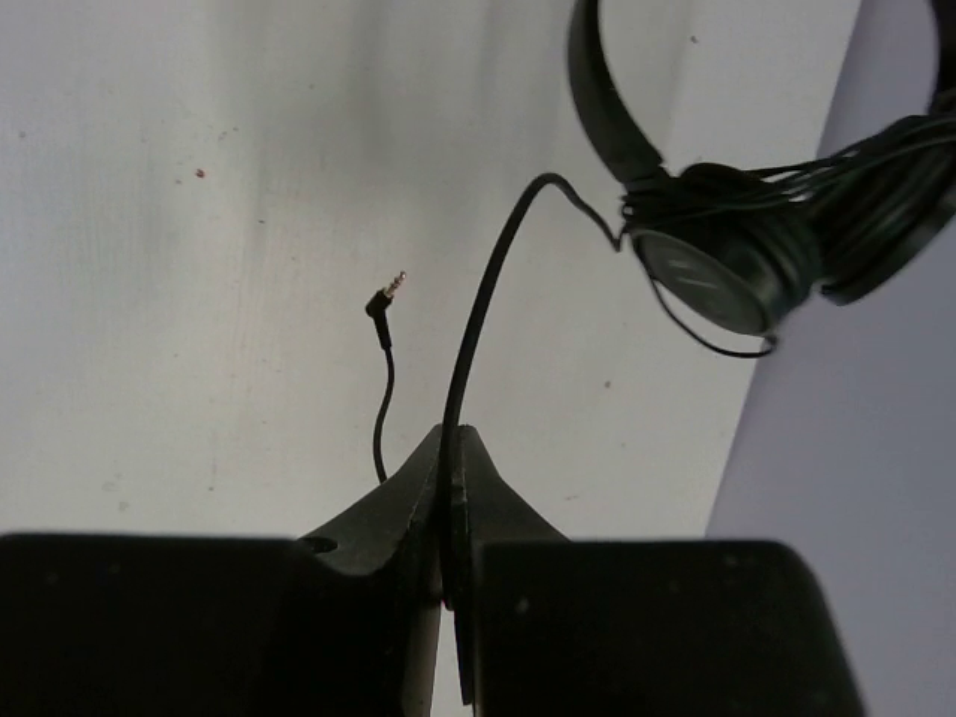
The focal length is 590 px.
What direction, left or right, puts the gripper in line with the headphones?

Right, no doubt.

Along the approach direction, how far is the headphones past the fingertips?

8 cm along the approach axis.

